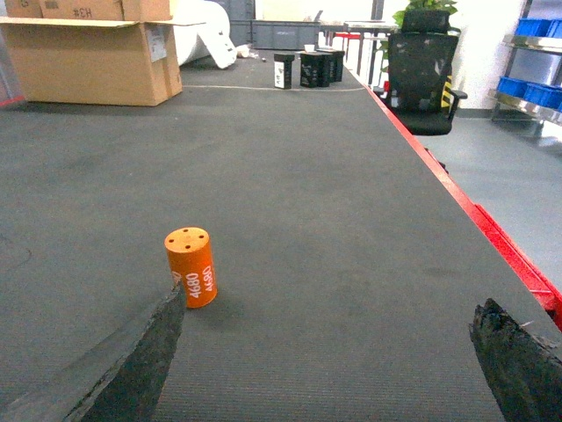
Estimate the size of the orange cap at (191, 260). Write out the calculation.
True size ≈ 9.0 cm
Endpoints: (183, 227), (202, 306)
Size in pixels = √((202 − 183)² + (306 − 227)²) = 81 px
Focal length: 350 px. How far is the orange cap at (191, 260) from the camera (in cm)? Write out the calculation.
Distance from the camera = focal length × true size ÷ size in pixels = 350 × 9.0 ÷ 81 = 38.9 cm
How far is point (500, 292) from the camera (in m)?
0.428
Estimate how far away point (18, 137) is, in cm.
88.0
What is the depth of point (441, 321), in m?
0.385
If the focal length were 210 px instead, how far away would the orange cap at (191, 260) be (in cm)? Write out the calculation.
Distance from the camera = focal length × true size ÷ size in pixels = 210 × 9.0 ÷ 81 = 23.3 cm
